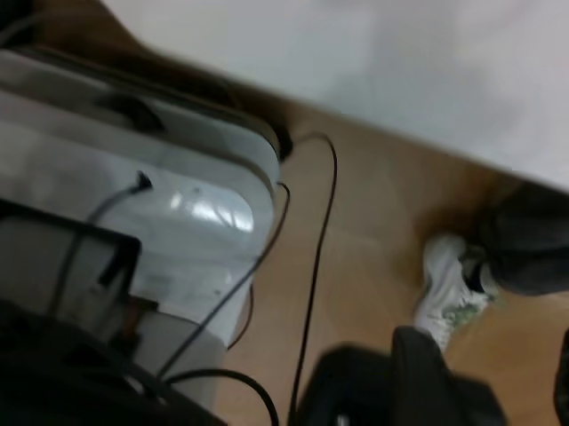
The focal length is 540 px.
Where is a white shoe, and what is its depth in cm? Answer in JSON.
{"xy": [449, 305], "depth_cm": 128.8}
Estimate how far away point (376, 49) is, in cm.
35.9
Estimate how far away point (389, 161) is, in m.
1.240
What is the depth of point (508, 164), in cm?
39.2
